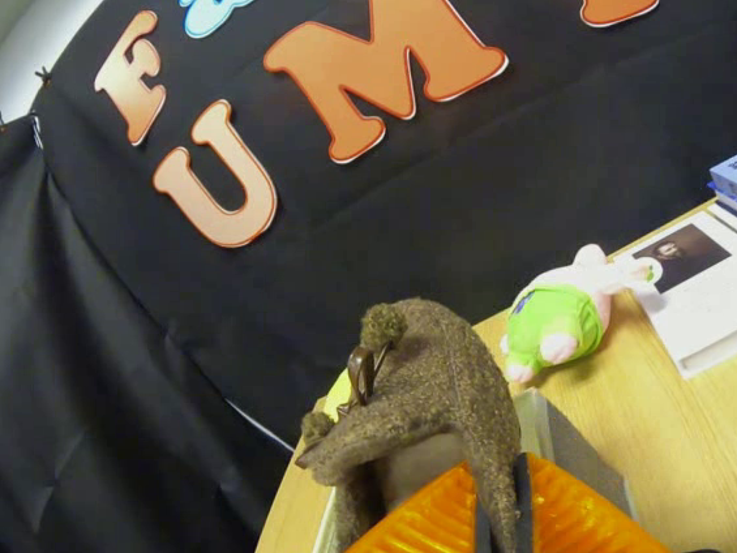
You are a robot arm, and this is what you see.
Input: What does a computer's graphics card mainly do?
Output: It processes and produces the images shown on the screen.
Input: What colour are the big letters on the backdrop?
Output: The big letters are orange.
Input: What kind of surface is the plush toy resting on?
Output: It is resting on a light wooden tabletop.
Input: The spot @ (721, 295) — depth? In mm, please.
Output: In camera coordinates, the spot @ (721, 295) has a depth of 336 mm.
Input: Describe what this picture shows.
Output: A gripper with orange ribbed fingers is holding a fuzzy brown shoe-like item over a bin, with a plush toy nearby and a backdrop decorated with large letters behind.
